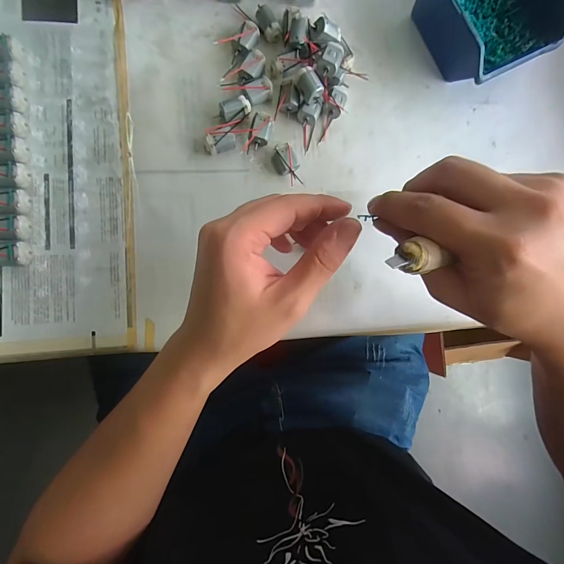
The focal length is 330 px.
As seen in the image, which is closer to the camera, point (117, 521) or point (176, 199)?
point (117, 521)

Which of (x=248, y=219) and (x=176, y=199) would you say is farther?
(x=176, y=199)

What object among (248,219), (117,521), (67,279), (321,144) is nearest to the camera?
(248,219)

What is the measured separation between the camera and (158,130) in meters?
0.31

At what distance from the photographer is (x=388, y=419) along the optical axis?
444 millimetres

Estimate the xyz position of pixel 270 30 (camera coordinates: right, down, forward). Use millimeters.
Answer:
(-11, -240, 317)

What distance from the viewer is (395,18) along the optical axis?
34.9cm

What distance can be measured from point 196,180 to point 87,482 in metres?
0.26

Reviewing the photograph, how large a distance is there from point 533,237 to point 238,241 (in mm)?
143

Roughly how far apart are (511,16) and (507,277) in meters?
0.34

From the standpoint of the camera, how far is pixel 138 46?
0.31 metres

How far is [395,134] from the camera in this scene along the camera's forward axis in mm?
341

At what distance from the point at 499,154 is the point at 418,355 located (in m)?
0.28

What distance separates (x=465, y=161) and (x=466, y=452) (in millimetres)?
1317

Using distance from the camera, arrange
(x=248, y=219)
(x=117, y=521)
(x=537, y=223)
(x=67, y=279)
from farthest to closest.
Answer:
1. (x=67, y=279)
2. (x=117, y=521)
3. (x=248, y=219)
4. (x=537, y=223)

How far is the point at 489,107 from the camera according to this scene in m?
0.35

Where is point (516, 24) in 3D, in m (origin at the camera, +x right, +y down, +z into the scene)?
(0.236, -0.259, 0.334)

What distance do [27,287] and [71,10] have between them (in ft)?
0.85

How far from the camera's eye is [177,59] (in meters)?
0.32

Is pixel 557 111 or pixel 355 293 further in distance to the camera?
pixel 557 111

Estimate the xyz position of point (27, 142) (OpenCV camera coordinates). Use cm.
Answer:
(-22.1, -12.2, 28.9)

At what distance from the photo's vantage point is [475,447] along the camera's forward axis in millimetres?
1155

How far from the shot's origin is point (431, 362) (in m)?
0.86
